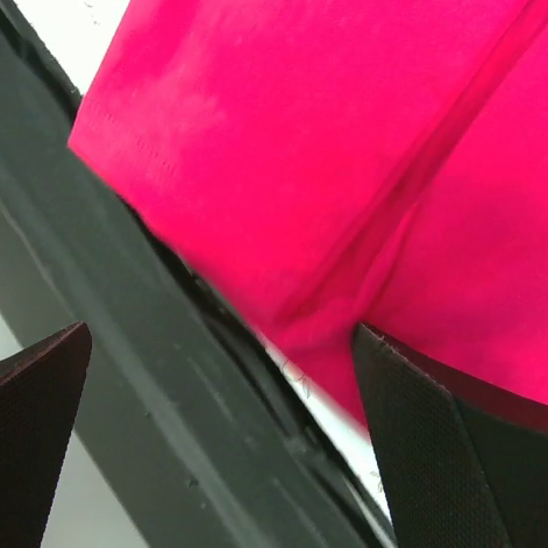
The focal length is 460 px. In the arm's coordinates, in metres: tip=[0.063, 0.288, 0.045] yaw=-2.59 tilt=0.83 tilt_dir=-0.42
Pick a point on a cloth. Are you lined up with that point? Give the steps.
Cloth: at (371, 157)
Spot straight below the gripper: (246, 318)
Gap right in the picture ≈ 0.040 m
Gap up in the picture ≈ 0.055 m
Picture right, in the arm's axes = (cos(yaw), sin(yaw)) = (cos(-2.59), sin(-2.59)) = (-0.852, -0.524)
Picture up, in the arm's axes = (-sin(yaw), cos(yaw)) = (0.524, -0.852)
Move = gap right × picture right + gap up × picture up = 0.040 × (-0.852, -0.524) + 0.055 × (0.524, -0.852) = (-0.005, -0.068) m
New position = tip + move = (0.063, 0.288) + (-0.005, -0.068) = (0.058, 0.220) m
Distance to move = √((-0.005)² + (-0.068)²) = 0.068 m
Lined up (within 0.02 m)? 0.068 ≥ 0.02, so no
